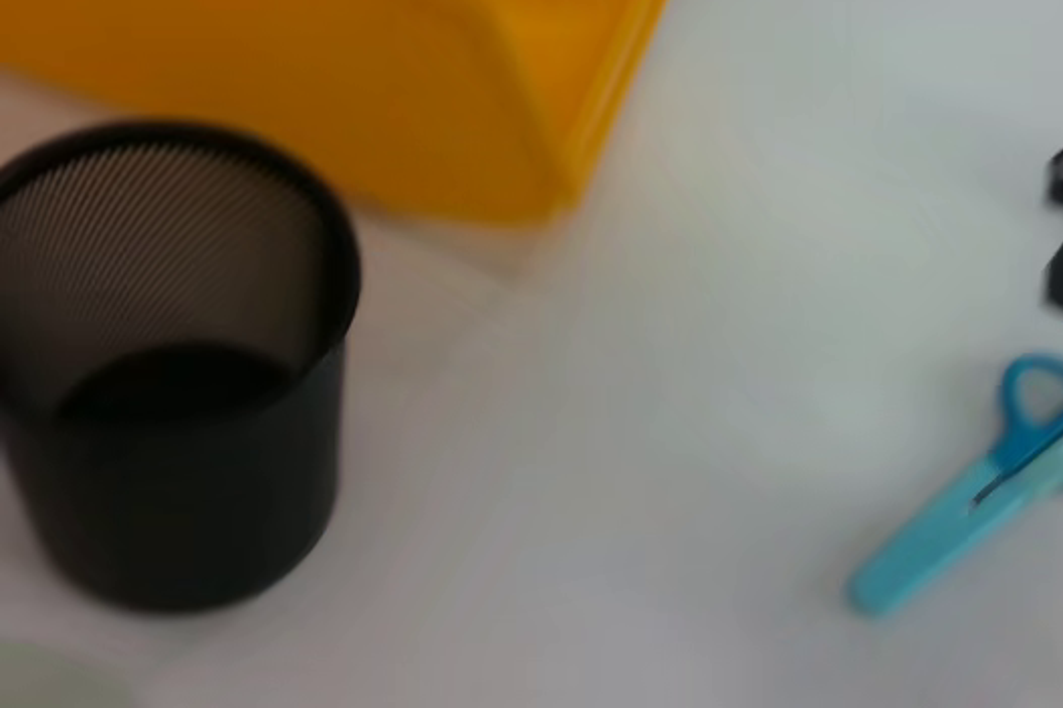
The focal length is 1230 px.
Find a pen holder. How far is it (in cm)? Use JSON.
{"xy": [182, 263], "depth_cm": 31.8}
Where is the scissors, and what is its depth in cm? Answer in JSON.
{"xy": [1033, 460], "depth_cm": 38.9}
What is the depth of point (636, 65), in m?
0.425
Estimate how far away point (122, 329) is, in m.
0.335
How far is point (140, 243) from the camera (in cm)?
30.6
